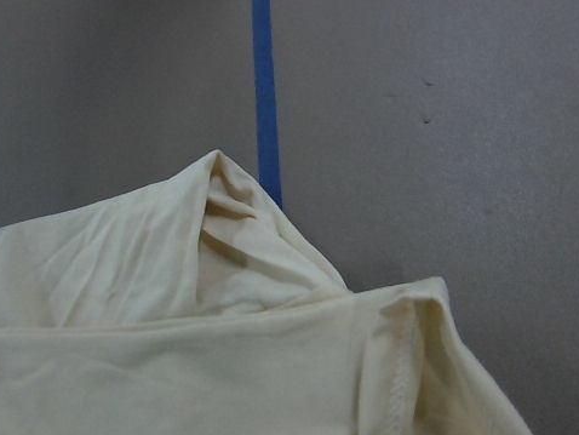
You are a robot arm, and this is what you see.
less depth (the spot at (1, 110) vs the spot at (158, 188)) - the spot at (158, 188)
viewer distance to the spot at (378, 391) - 20 centimetres
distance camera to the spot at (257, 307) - 22 centimetres
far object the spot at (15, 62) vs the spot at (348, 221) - the spot at (15, 62)
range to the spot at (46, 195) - 27 centimetres
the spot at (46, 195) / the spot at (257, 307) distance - 13 centimetres
